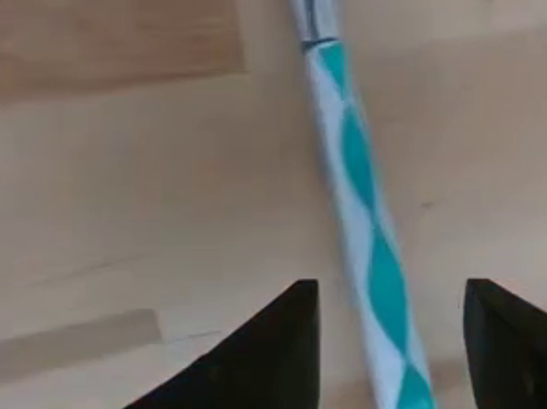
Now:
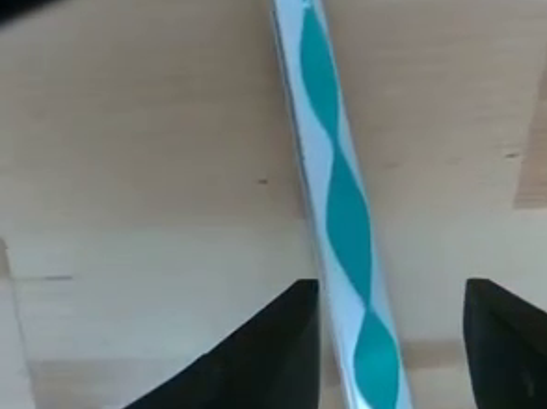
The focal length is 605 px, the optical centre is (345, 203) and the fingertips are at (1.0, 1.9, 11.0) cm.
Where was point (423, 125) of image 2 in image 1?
[501, 148]
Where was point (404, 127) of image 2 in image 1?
[484, 153]
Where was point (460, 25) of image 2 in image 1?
[526, 53]
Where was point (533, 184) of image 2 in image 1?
out of view
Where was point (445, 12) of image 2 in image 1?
[512, 45]
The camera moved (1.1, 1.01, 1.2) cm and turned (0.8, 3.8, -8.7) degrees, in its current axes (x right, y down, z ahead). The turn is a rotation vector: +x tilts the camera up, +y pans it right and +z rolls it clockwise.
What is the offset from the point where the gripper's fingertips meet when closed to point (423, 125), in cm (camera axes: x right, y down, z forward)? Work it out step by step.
Match in image 1: (501, 148)
Lens distortion: small
With the camera's turn undone = (501, 148) rotated by (-0.8, -3.8, 8.7) degrees = (465, 178)
Shift in y = 178 - 125 = 53 px
Pixels from centre = 178 - 203 = -25 px
Depth = (focal length * move down - pixels from centre * move ahead) / shift = (605 * 1.01 - (-25) * 1.2) / 53 = (611.05 - (-30)) / 53 = 641.05 / 53 = 12.1 cm
Right of the camera = (x - centre x) * depth / focal length = (423 - 345) * 12.1 / 605 = 1.6 cm
Down from the camera = (y - centre y) * depth / focal length = (125 - 203) * 12.1 / 605 = -1.6 cm
From the fingertips = (right, down, depth) - fingertips = (1.6, -1.6, 12.1) - (1.0, 1.9, 11.0) = (0.6, -3.5, 1.1) cm
Between the fingers? no
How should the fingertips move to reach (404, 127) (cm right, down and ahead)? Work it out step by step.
Match in image 1: (484, 153)
Lens distortion: small
With the camera's turn undone = (484, 153) rotated by (-0.8, -3.8, 8.7) degrees = (448, 180)
Shift in y = 180 - 127 = 53 px
Pixels from centre = 180 - 203 = -23 px
Depth = (focal length * move down - pixels from centre * move ahead) / shift = (605 * 1.01 - (-23) * 1.2) / 53 = (611.05 - (-27.6)) / 53 = 638.65 / 53 = 12.0 cm
Right of the camera = (x - centre x) * depth / focal length = (404 - 345) * 12.0 / 605 = 1.2 cm
Down from the camera = (y - centre y) * depth / focal length = (127 - 203) * 12.0 / 605 = -1.5 cm
From the fingertips = (right, down, depth) - fingertips = (1.2, -1.5, 12.0) - (1.0, 1.9, 11.0) = (0.2, -3.4, 1.0) cm
Between the fingers? no
